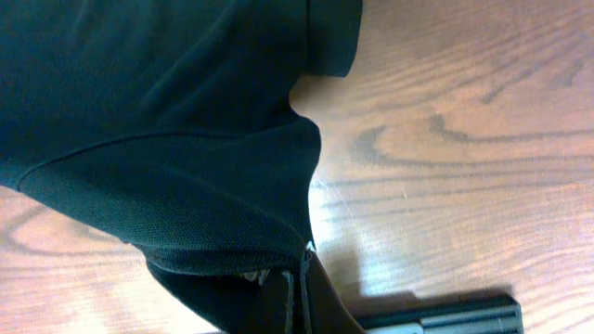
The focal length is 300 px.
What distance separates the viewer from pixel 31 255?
0.35m

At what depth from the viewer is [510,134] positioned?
297mm

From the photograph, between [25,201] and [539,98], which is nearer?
[539,98]

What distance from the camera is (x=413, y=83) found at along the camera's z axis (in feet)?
0.97

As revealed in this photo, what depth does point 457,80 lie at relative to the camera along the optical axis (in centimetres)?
29.2

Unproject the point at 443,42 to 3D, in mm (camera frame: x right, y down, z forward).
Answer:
(143, -118, 287)

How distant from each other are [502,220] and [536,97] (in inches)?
4.98

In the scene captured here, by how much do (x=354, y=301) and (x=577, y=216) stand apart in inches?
9.75

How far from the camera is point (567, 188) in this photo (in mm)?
303

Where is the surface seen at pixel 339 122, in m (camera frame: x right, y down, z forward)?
(0.046, -0.043, 0.305)

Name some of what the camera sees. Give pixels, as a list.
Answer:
- hem (167,93)

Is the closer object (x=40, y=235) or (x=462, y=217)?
(x=462, y=217)

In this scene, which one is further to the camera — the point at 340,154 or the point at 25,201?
the point at 25,201

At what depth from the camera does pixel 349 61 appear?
11.35 inches

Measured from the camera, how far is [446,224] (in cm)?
31.6

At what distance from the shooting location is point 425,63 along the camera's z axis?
0.29 metres

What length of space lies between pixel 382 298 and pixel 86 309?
35.1cm

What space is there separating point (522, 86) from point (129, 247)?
0.45 meters
